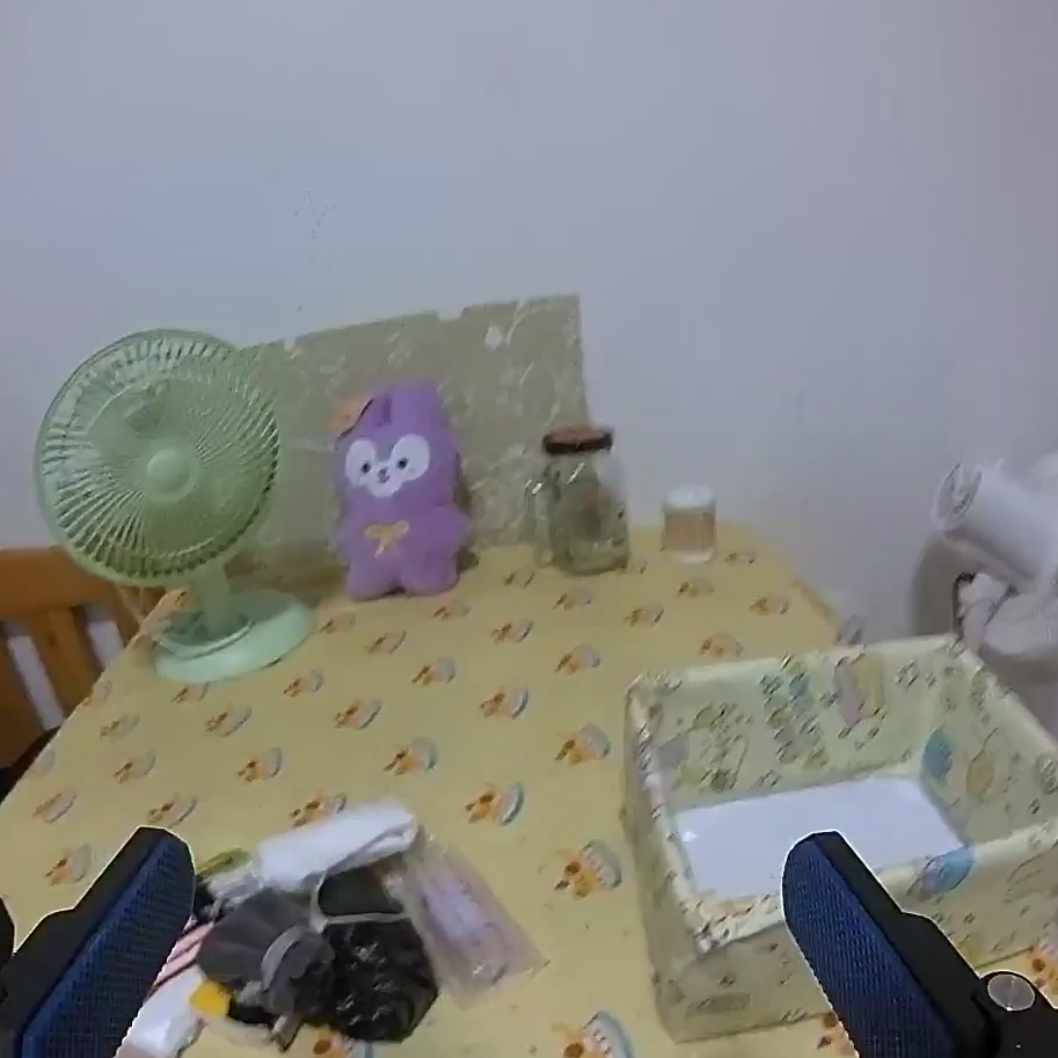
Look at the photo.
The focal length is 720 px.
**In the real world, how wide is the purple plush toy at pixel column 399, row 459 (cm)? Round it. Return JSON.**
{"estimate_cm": 13}

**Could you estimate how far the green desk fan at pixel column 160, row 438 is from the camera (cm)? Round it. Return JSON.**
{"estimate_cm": 53}

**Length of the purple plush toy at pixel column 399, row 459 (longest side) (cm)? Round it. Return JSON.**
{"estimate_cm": 23}

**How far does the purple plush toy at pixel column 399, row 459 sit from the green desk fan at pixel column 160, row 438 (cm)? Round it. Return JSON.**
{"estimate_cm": 28}

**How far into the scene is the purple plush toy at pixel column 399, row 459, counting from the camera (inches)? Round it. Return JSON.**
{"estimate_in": 29}

